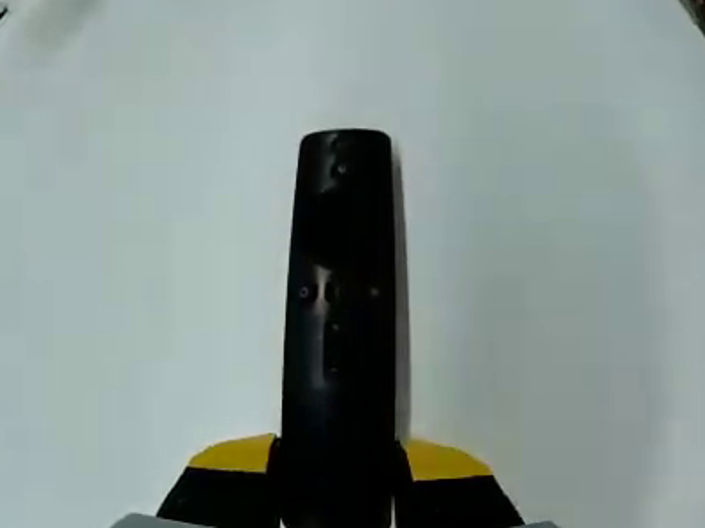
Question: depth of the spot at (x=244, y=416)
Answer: 0.135 m

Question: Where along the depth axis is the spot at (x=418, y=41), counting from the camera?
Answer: 0.171 m

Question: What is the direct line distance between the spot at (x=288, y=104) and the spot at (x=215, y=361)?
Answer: 0.123 m

